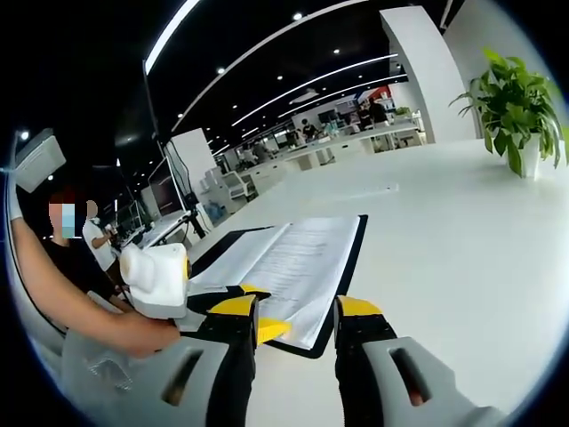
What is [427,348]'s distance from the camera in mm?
114

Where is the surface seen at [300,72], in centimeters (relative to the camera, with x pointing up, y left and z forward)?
(362.3, -18.3, 367.4)

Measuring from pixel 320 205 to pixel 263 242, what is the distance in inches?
8.22

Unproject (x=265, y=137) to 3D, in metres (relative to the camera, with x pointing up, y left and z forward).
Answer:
(2.448, 0.836, 5.348)

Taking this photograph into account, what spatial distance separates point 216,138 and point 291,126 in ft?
7.67

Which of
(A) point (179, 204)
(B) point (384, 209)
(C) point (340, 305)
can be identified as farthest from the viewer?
(A) point (179, 204)

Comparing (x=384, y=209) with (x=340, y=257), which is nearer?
(x=340, y=257)

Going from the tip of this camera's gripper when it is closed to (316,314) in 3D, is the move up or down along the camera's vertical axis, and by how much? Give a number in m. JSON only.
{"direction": "down", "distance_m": 0.056}

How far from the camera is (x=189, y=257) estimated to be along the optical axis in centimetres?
59.5

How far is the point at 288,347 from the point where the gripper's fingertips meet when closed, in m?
0.11

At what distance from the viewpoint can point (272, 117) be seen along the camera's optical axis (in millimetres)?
5359

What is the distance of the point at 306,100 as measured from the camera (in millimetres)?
5183

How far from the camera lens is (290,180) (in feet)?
3.70

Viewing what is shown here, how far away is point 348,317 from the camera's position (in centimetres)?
8.0

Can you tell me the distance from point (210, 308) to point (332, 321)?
0.491 ft

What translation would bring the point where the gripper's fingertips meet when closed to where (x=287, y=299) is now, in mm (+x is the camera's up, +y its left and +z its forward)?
(-54, 11, 122)

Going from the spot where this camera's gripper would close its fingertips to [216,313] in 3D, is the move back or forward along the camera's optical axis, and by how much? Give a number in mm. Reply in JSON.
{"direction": "back", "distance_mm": 45}

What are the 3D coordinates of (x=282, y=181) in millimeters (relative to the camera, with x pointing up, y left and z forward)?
(222, 65, 1158)

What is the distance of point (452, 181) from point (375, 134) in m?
2.04

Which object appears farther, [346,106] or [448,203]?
[346,106]

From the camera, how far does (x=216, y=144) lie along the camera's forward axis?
201.17 inches

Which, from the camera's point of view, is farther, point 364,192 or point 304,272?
point 364,192

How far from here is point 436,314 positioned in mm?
140

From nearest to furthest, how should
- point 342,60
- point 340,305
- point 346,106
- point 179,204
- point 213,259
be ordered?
1. point 340,305
2. point 213,259
3. point 179,204
4. point 342,60
5. point 346,106

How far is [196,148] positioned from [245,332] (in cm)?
524.4

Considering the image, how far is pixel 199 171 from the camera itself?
426.7 cm

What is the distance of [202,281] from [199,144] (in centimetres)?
501.3
